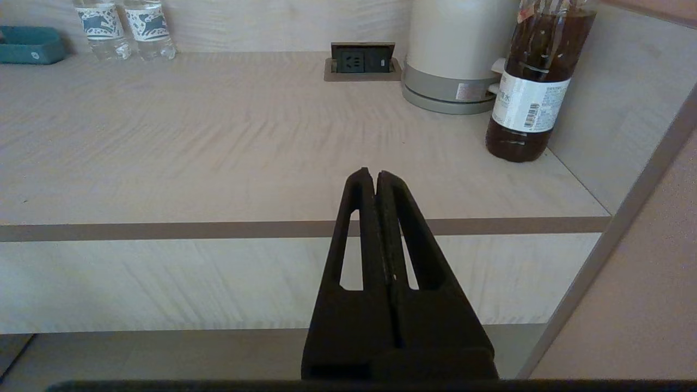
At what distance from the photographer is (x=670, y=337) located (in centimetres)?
28.4

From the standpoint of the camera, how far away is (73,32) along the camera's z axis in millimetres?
678

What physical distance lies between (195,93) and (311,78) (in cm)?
18.5

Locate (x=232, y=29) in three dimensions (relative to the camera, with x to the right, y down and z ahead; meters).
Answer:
(-0.230, -0.328, 0.682)

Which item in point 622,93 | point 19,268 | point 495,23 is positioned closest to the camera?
point 622,93

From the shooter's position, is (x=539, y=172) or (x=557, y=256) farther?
(x=539, y=172)

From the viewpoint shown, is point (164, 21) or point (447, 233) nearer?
point (447, 233)

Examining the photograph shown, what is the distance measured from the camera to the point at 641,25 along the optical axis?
10.80 inches

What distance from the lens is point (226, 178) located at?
0.362m

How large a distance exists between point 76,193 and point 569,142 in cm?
49.7

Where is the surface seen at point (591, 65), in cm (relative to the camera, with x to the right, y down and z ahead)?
(22.3, -12.3, 32.3)

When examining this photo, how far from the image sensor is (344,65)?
0.603 metres

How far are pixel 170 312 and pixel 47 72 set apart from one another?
1.792ft

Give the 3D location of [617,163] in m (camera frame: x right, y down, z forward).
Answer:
(0.233, -0.030, 0.305)

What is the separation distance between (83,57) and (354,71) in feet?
1.766

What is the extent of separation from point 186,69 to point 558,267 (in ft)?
2.121

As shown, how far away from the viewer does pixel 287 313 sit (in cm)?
37.3

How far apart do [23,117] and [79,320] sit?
302 mm

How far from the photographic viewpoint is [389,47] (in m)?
0.608

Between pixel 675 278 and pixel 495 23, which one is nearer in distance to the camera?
pixel 675 278

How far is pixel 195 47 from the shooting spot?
27.63 inches

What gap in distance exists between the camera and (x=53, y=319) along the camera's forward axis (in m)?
0.370

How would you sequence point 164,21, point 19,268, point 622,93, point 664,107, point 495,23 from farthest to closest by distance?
point 164,21 > point 495,23 > point 19,268 > point 622,93 > point 664,107
